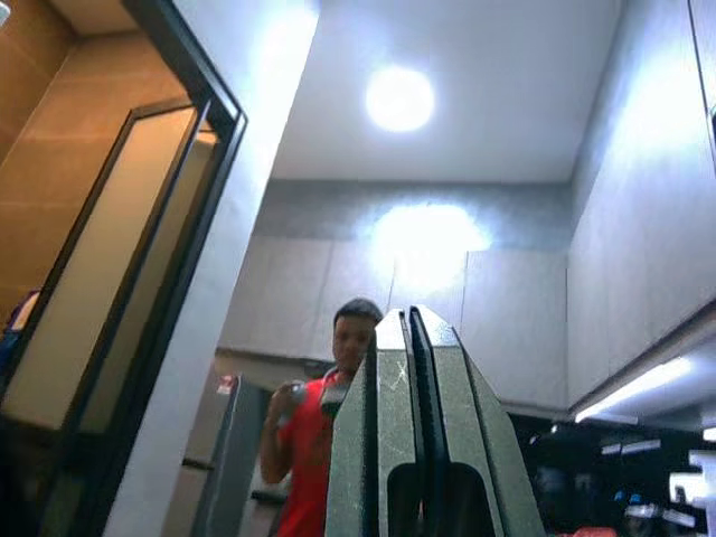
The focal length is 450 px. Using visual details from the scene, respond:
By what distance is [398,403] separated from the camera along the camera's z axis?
0.259 ft

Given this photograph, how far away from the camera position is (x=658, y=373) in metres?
1.030

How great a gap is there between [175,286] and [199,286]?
3.48 inches

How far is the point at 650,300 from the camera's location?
1.102 m

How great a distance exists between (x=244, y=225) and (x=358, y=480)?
1310mm

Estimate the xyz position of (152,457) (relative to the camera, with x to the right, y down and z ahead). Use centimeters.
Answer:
(-45.7, 42.8, 99.4)

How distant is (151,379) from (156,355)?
5.2 centimetres

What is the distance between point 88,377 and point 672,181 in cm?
132.6

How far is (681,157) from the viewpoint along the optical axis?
3.287ft

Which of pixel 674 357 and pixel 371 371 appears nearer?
pixel 371 371

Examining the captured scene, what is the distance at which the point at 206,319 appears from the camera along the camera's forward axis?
45.15 inches

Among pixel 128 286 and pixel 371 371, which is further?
pixel 128 286

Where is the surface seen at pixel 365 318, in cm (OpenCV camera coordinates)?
(1.6, 14.2, 117.5)

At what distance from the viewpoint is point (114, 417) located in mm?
922

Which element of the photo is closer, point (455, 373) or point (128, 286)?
point (455, 373)

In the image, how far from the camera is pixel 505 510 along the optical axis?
6.6 cm

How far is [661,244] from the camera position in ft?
3.509

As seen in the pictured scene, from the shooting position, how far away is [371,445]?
0.074m

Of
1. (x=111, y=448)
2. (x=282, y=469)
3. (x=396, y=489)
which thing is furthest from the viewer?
(x=282, y=469)

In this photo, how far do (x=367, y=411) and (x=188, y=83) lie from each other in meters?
1.263

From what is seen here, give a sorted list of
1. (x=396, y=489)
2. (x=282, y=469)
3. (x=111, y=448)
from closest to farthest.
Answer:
(x=396, y=489), (x=111, y=448), (x=282, y=469)

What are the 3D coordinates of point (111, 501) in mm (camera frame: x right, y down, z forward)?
(-495, 476, 897)
